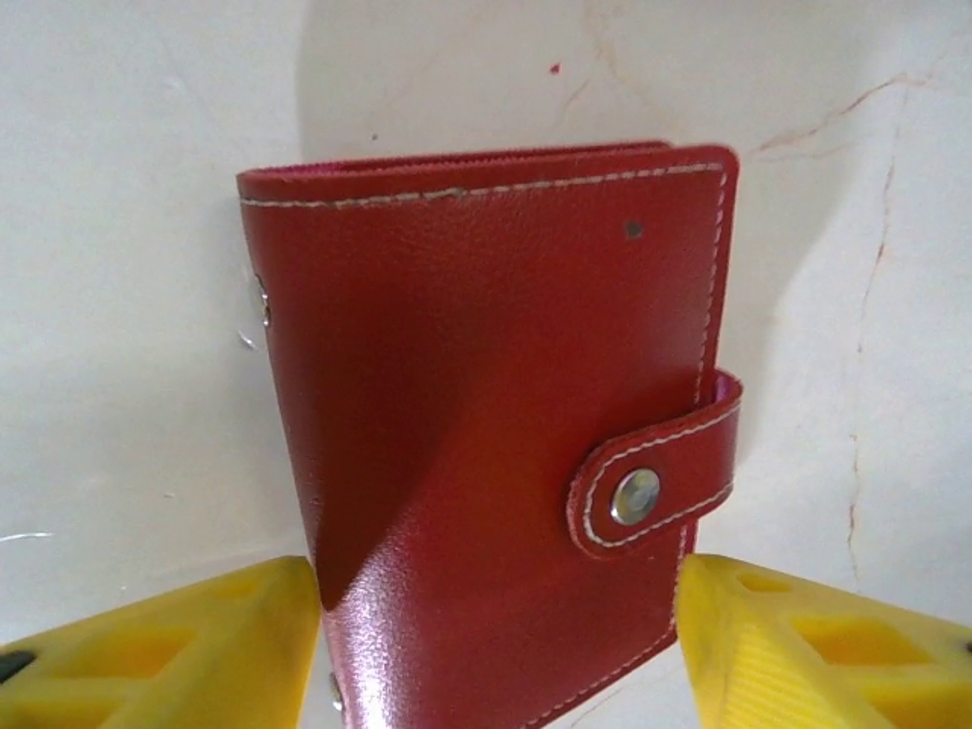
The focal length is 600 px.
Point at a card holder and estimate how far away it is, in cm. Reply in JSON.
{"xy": [511, 410], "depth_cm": 8.4}
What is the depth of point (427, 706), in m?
0.100
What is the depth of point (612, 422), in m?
0.093
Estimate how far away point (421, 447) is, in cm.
8.1
